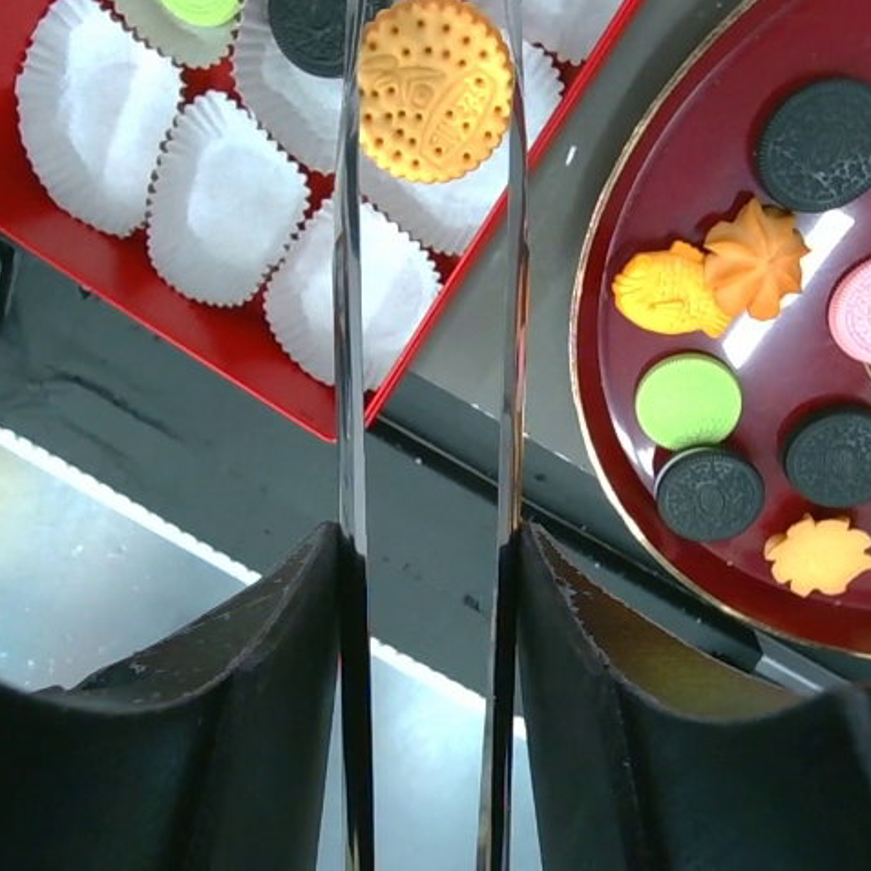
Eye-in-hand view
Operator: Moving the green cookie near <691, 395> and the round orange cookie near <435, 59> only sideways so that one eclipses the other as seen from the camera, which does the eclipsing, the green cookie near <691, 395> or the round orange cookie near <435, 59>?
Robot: the round orange cookie
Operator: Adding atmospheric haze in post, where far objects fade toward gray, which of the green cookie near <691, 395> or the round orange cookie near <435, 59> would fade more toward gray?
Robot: the green cookie
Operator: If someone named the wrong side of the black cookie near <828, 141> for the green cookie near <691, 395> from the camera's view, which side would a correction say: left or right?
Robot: left
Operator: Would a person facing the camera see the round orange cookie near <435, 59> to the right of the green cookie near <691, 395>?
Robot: yes
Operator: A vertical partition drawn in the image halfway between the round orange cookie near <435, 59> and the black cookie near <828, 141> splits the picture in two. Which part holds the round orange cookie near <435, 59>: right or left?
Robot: left
